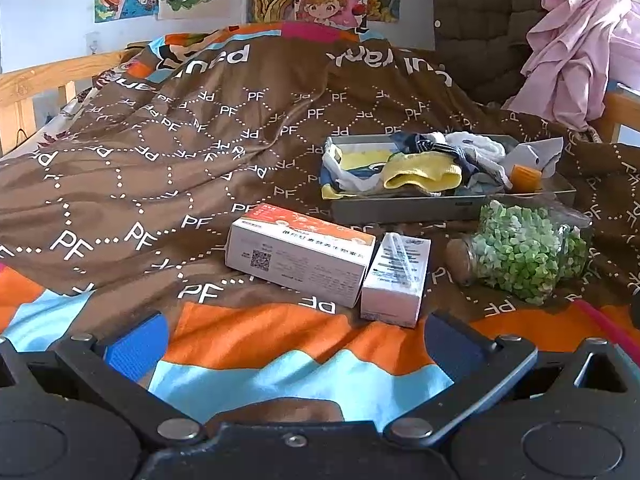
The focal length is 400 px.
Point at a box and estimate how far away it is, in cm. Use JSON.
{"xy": [313, 256], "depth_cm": 34.4}
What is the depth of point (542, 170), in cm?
47.7
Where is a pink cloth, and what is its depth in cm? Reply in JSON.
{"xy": [597, 35], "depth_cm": 55.8}
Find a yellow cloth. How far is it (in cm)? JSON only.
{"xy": [434, 172], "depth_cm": 45.9}
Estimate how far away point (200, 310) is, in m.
0.292
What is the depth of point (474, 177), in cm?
47.4
